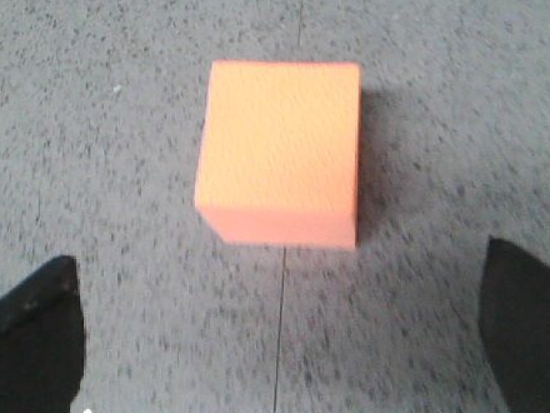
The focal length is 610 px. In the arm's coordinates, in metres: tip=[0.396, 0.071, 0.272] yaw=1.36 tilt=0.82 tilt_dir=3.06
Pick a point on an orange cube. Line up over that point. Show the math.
Orange cube: at (278, 160)
Where the gripper would land: (339, 364)
Offset right in the picture ≈ -0.014 m
Offset up in the picture ≈ 0.066 m
Picture right, in the arm's axes = (cos(yaw), sin(yaw)) = (cos(1.36), sin(1.36)) = (0.209, 0.978)
Picture up, in the arm's axes = (-sin(yaw), cos(yaw)) = (-0.978, 0.209)
Move = offset right * picture right + offset up * picture up = -0.014 * (0.209, 0.978) + 0.066 * (-0.978, 0.209) = (-0.067, 0.000) m
Goal = tip + move = (0.396, 0.071) + (-0.067, 0.000) = (0.329, 0.071) m
Length of the move = sqrt((-0.067)^2 + 0.000^2) = 0.067 m
Lined up already (within 0.02 m)? 0.067 >= 0.02, so no
